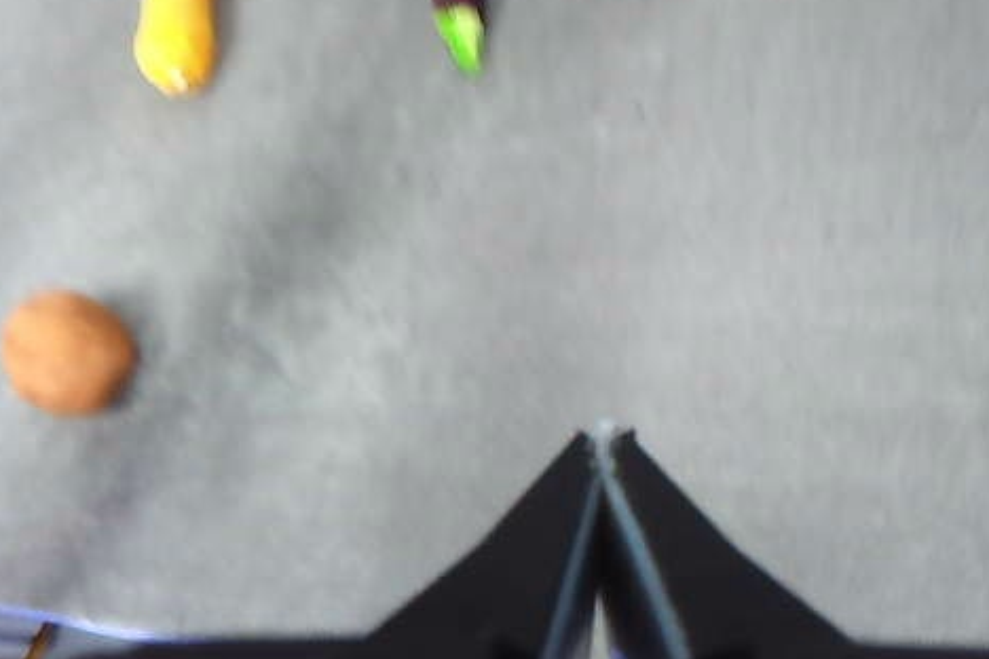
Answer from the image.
Q: is the potato located at 68,349 thinner than 0.12 meters across
Reply YES or NO.
A: YES
Q: how far the grey table located at 869,189 from the potato located at 68,349
In m, please.
A: 0.424 meters
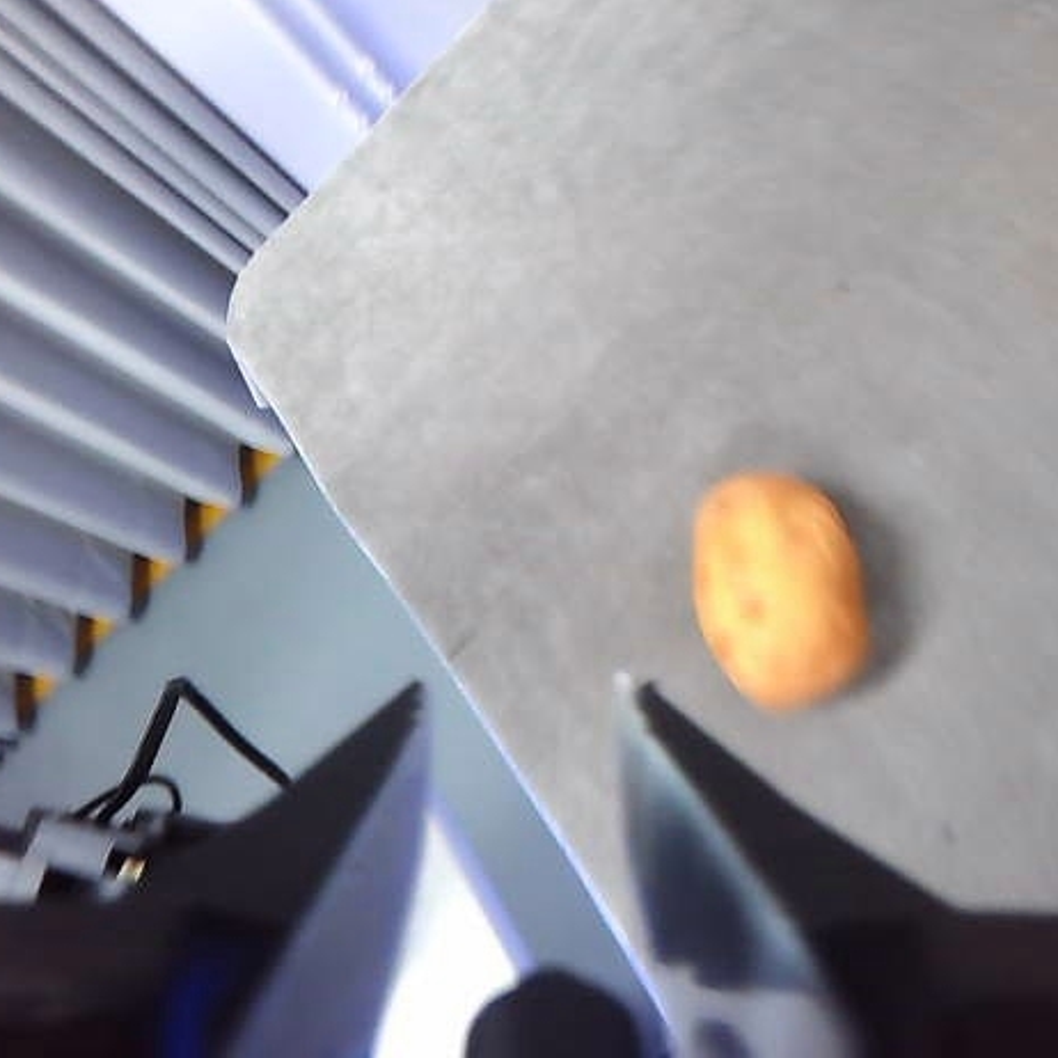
Q: how far the potato located at 779,589 from the grey table located at 749,234
In m, please.
A: 0.205 meters
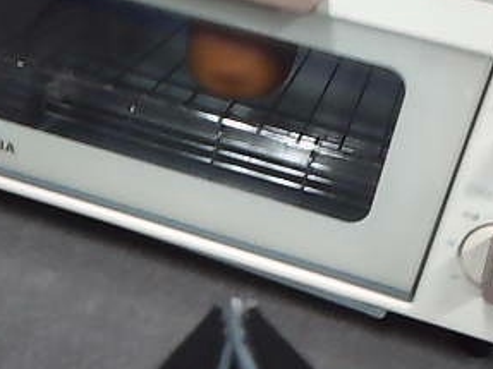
Q: how far the potato located at 236,62 from the oven located at 194,196
In m, please.
A: 0.081 meters
